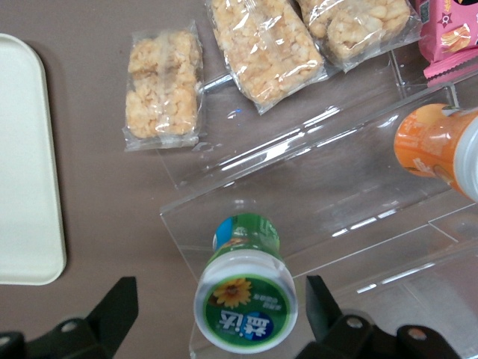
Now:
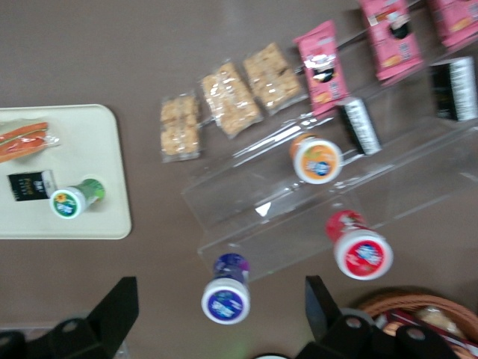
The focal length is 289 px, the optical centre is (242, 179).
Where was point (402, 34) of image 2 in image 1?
out of view
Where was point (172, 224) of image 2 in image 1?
[139, 261]
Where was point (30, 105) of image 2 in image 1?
out of view
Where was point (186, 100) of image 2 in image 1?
[179, 36]
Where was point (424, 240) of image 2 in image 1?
out of view
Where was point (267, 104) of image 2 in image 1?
[342, 46]
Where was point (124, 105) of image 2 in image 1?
[62, 45]
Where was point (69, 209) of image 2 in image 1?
out of view
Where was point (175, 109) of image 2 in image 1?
[158, 51]
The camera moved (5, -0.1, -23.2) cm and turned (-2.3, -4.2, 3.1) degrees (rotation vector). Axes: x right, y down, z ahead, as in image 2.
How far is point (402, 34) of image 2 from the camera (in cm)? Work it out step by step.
In image 1: out of view, so can't triangulate
Depth ≈ 39.8 cm
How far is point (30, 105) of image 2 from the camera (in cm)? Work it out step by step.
In image 1: out of view, so can't triangulate
Depth ≈ 53.5 cm
